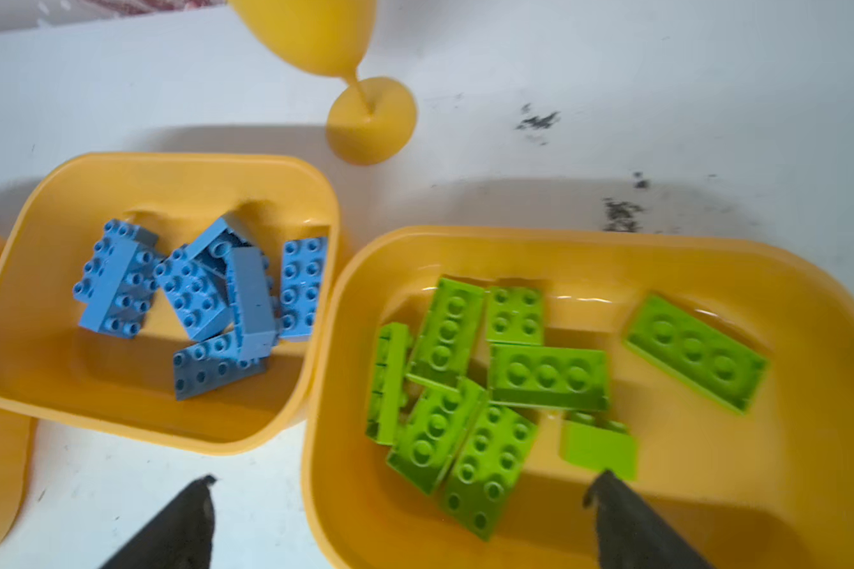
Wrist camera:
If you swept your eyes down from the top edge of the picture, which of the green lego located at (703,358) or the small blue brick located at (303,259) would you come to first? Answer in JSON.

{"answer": "the small blue brick"}

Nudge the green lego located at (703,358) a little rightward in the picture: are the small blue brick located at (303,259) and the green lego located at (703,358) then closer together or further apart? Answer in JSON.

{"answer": "further apart"}

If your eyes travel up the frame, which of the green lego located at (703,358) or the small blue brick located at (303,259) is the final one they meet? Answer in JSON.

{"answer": "the small blue brick"}

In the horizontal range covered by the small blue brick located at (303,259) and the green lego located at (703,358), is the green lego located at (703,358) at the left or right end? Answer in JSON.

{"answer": "right"}

